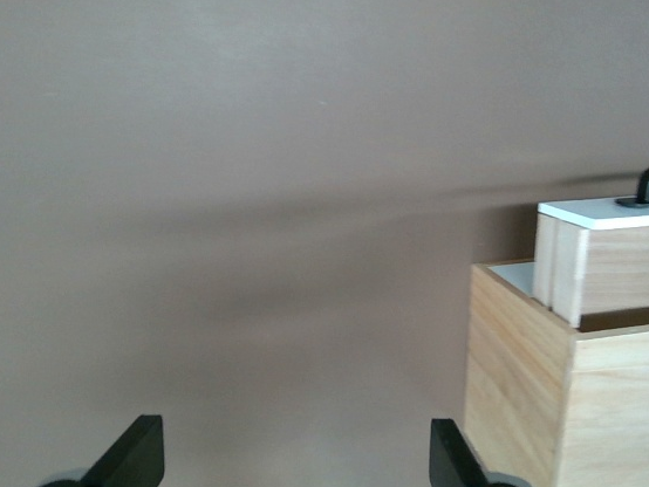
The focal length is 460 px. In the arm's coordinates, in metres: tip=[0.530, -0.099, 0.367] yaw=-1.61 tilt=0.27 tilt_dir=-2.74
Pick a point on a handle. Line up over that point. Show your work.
Handle: pixel (644, 198)
Spot straight below the gripper: (277, 206)
Error right in the image ≈ 0.327 m
Error up in the image ≈ 0.023 m
Image right, in the arm's axes = (cos(yaw), sin(yaw)) = (cos(-1.61), sin(-1.61)) = (-0.039, -0.999)
Image up, in the arm's axes = (-sin(yaw), cos(yaw)) = (0.999, -0.039)
Move = error right × image right + error up × image up = 0.327 × (-0.039, -0.999) + 0.023 × (0.999, -0.039) = (0.010, -0.328) m
Target = tip + move = (0.530, -0.099) + (0.010, -0.328) = (0.540, -0.427) m
Length of the move = √(0.010² + (-0.328)²) = 0.328 m
Lined up before moving (within 0.02 m)? 0.328 ≥ 0.02, so no
